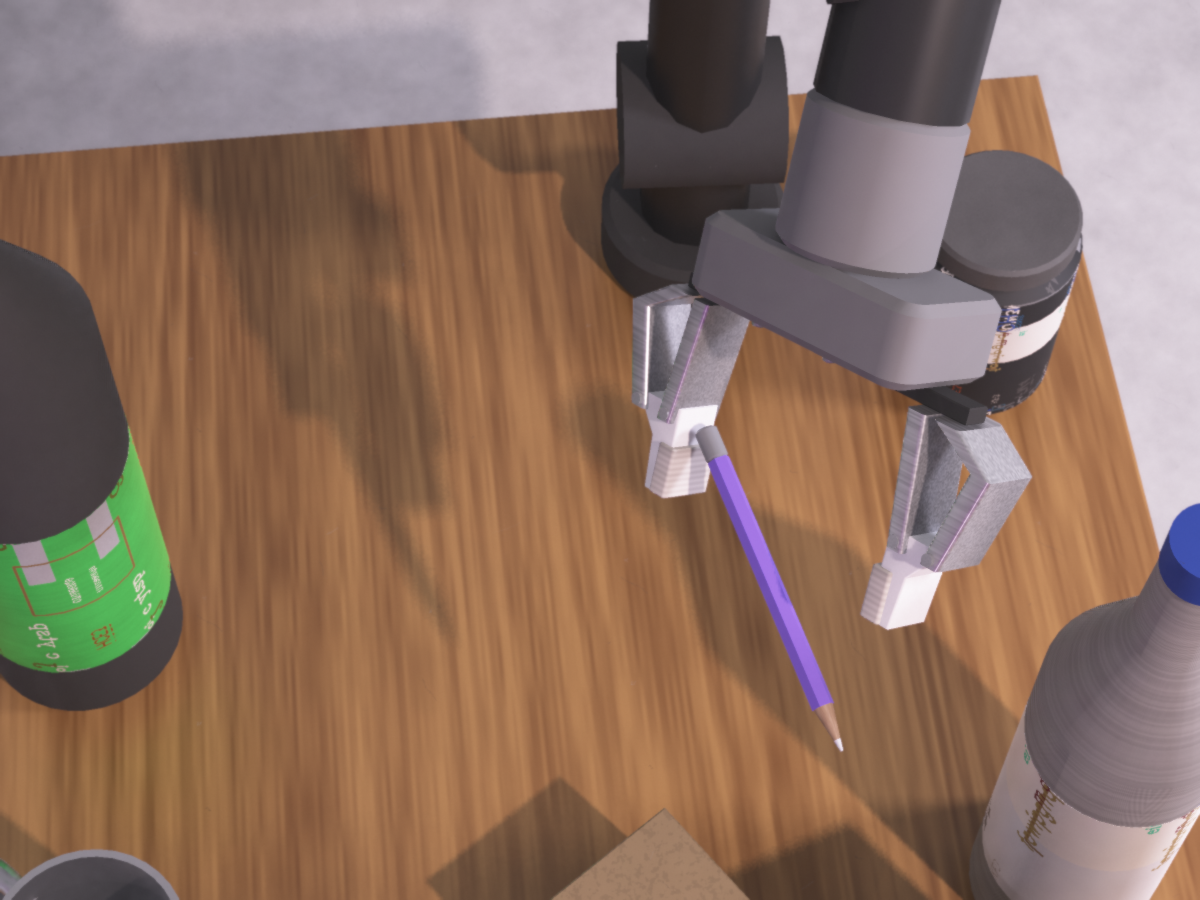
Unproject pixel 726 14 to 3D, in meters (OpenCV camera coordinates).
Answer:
(0.053, -0.184, 1.019)

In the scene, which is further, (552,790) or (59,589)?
(552,790)

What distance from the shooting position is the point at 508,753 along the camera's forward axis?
1.07 m

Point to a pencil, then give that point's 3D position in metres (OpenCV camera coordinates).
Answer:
(768, 579), at (0.060, 0.046, 0.857)

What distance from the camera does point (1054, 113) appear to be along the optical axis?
2181mm

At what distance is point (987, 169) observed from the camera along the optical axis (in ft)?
3.58

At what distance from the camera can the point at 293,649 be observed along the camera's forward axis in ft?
3.60

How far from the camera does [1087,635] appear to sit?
86.6 centimetres

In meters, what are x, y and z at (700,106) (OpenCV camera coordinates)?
(0.045, -0.153, 1.076)

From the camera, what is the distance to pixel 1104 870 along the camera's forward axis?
0.93m

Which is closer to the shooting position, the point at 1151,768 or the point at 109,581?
the point at 1151,768

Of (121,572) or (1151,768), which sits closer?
(1151,768)

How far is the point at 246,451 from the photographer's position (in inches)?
45.25

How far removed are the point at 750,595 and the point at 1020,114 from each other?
12.58 inches

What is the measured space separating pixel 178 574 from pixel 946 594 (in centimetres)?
35.4

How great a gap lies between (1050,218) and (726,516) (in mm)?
203

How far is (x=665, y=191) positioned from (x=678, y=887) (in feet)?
1.13

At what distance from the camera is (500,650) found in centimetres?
109.7
